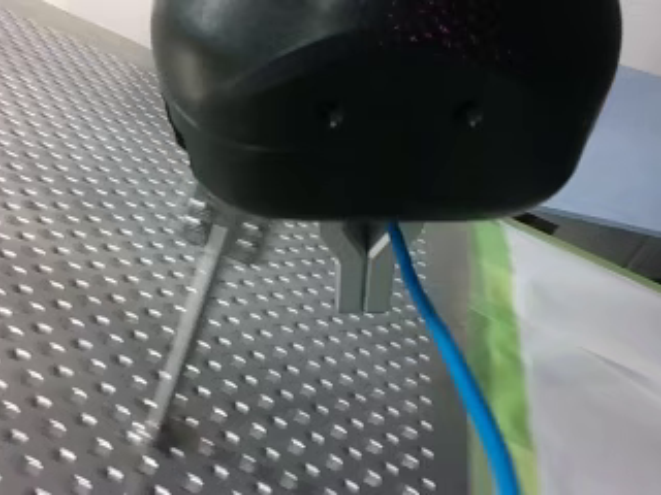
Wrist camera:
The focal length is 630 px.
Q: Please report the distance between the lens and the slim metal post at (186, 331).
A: around 9.5in
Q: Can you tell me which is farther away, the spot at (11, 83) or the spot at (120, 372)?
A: the spot at (11, 83)
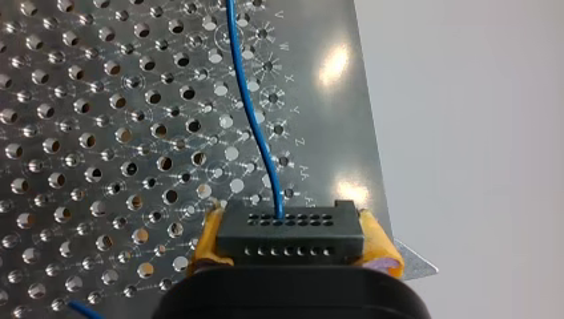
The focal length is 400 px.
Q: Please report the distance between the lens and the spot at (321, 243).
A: around 4.0in
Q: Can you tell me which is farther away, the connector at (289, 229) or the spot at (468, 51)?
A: the spot at (468, 51)
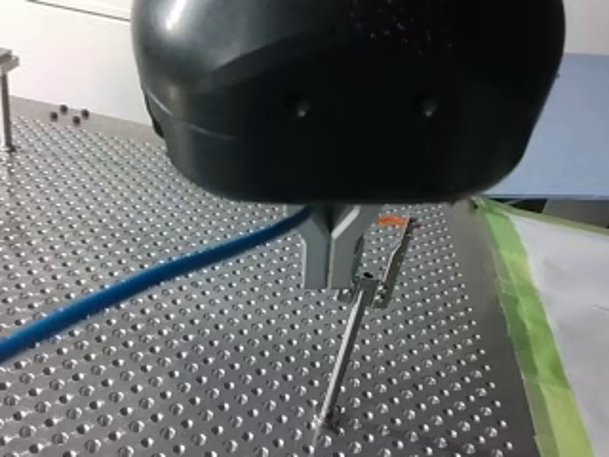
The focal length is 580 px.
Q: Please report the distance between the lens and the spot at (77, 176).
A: around 24.7in
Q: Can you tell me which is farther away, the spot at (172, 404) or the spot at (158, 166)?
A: the spot at (158, 166)
